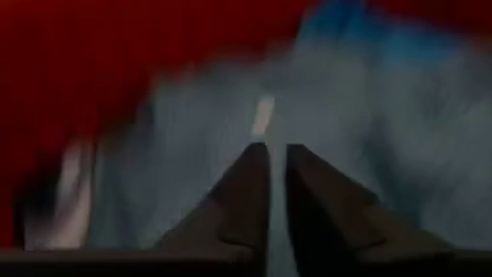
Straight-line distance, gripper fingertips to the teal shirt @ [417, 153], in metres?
0.177 m.
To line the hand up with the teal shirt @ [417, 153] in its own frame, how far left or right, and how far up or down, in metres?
Right: 0.092 m, down: 0.069 m.
